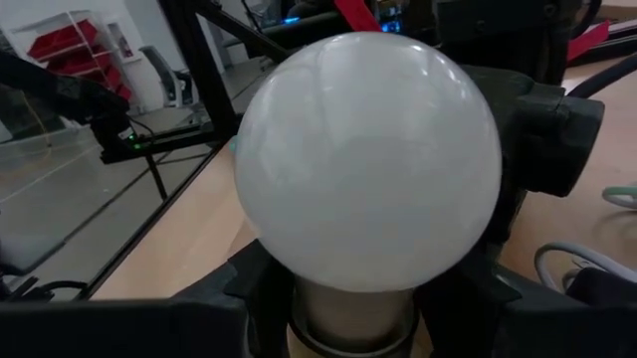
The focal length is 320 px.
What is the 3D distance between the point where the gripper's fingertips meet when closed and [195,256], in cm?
22.9

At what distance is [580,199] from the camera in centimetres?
23.1

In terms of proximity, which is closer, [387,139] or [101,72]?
[387,139]

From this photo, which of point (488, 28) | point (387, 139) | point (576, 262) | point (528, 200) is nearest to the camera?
point (387, 139)

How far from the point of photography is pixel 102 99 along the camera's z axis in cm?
57.7

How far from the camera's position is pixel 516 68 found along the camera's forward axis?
15.5 centimetres

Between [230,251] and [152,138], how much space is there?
0.440 m

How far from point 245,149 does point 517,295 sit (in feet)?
0.188

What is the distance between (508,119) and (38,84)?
667 millimetres

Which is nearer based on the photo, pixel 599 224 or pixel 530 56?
pixel 530 56

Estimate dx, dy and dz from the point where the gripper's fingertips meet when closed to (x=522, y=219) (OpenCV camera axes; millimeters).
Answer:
(134, 10, 121)

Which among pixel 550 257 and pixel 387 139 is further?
pixel 550 257

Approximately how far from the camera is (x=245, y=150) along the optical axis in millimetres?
61

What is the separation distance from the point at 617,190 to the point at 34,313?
0.969 feet

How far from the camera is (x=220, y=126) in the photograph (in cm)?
55.1

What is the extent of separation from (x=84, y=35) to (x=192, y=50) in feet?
13.435

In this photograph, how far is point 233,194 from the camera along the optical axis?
378 millimetres

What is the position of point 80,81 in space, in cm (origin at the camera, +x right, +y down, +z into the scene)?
(-42.3, -17.3, 55.8)

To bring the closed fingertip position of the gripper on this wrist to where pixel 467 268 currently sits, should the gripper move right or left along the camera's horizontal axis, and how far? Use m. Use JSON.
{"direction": "right", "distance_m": 0.022}

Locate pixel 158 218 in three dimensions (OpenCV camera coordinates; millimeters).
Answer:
(-190, 45, 375)

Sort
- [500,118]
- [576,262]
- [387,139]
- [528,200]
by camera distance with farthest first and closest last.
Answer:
[528,200] > [576,262] > [500,118] > [387,139]

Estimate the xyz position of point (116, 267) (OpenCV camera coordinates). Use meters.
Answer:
(-0.200, 0.085, 0.312)

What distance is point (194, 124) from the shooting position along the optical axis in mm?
621

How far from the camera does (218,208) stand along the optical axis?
14.12 inches

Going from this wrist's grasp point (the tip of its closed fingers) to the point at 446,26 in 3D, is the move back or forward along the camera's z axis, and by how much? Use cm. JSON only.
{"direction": "forward", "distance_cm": 4.7}

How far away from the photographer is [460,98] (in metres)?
0.057

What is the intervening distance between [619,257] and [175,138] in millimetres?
609
